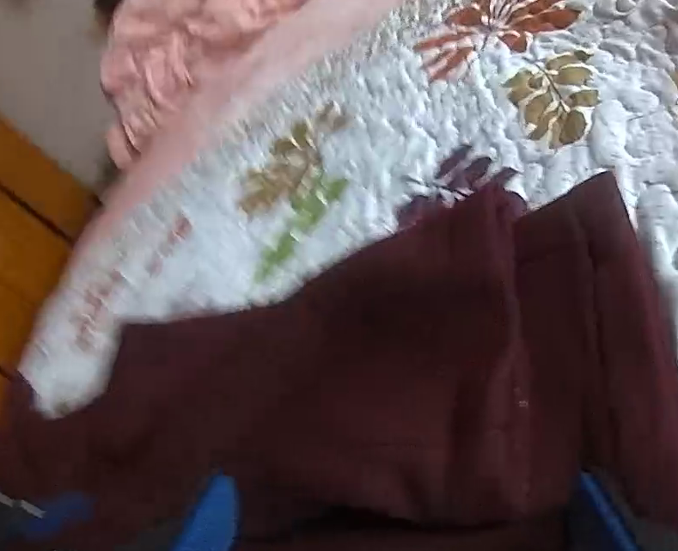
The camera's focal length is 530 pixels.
nearer item, the spot at pixel (448, 91) vs the spot at pixel (605, 95)	the spot at pixel (605, 95)
distance from camera to the spot at pixel (26, 57)	2.062 meters
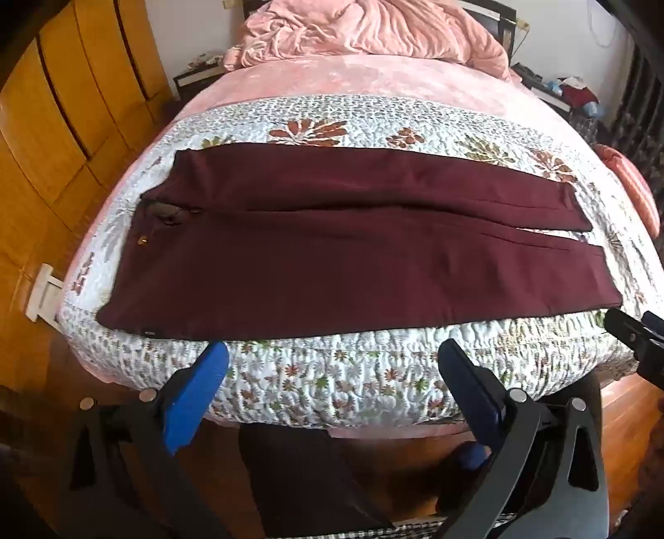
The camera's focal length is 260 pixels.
distance from camera to the spot at pixel (495, 154)	0.423 meters
